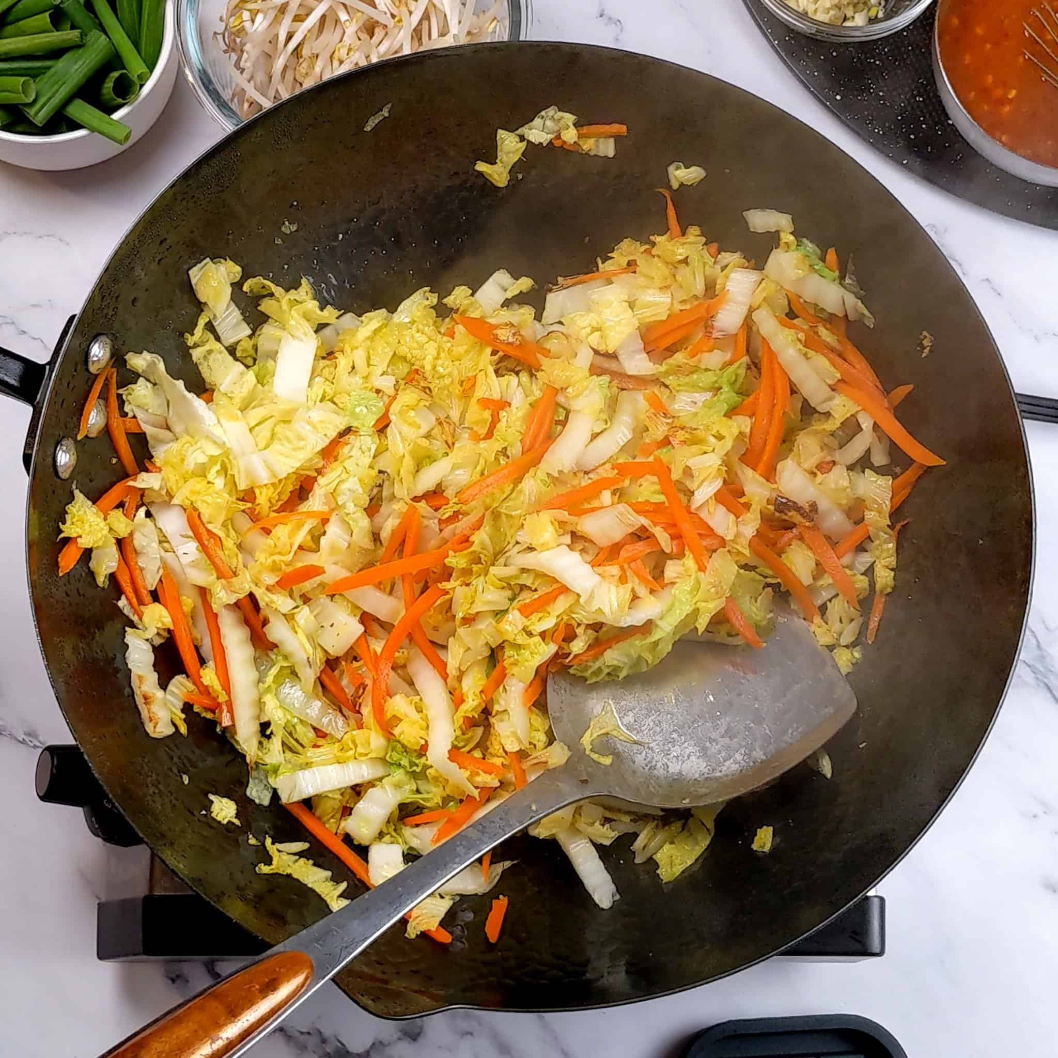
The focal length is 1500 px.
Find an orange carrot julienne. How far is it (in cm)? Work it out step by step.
Pixel: (349, 857)
Edges: (285, 804), (451, 942)
Size in the image = √((451 − 285)² + (942 − 804)²) = 216 px
True size ≈ 8.0 cm
Distance from the camera = focal length × true size ÷ size in the image = 1500 × 8.0 ÷ 216 = 55.6 cm
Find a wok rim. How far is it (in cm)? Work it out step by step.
Pixel: (743, 92)
Edges: (202, 151), (935, 818)
Size in the image = √((935 − 202)² + (818 − 151)²) = 991 px
True size ≈ 35.1 cm
Distance from the camera = focal length × true size ÷ size in the image = 1500 × 35.1 ÷ 991 = 53.1 cm
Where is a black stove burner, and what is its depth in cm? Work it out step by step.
Pixel: (220, 936)
Edges: (42, 797), (880, 949)
Size in the image = √((880 − 42)² + (949 − 797)²) = 852 px
True size ≈ 32.1 cm
Distance from the camera = focal length × true size ÷ size in the image = 1500 × 32.1 ÷ 852 = 56.5 cm
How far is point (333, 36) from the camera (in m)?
0.625
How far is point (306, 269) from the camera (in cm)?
59.4
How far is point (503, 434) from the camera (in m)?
0.575
